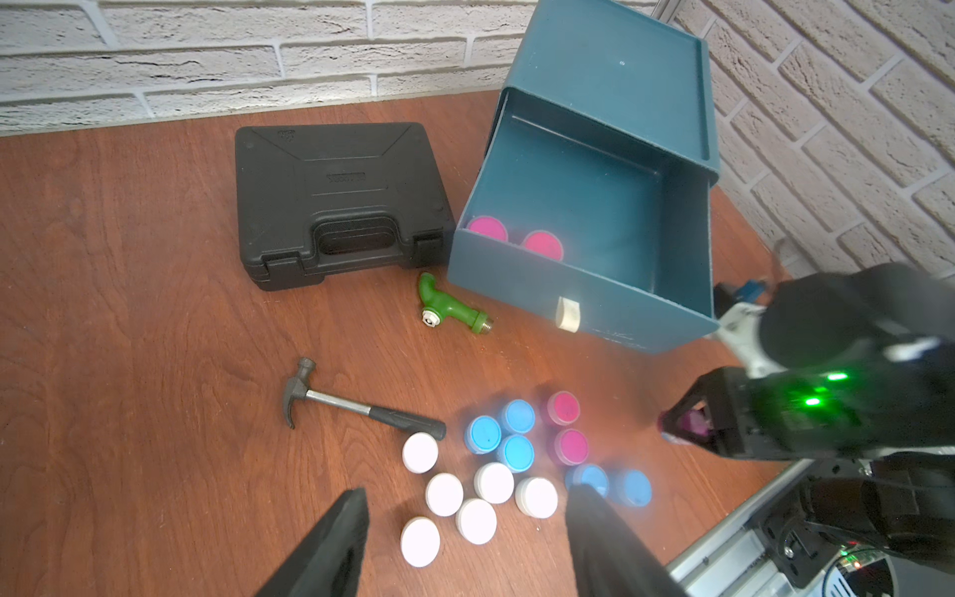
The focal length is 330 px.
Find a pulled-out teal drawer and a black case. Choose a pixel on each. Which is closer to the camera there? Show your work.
Pulled-out teal drawer: at (583, 310), depth ≈ 24.1 cm
Black case: at (336, 197), depth ≈ 38.6 cm
Comparison: 24.1 < 38.6
Answer: pulled-out teal drawer
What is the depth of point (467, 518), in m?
0.310
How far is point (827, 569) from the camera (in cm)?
34.9
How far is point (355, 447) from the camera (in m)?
0.345
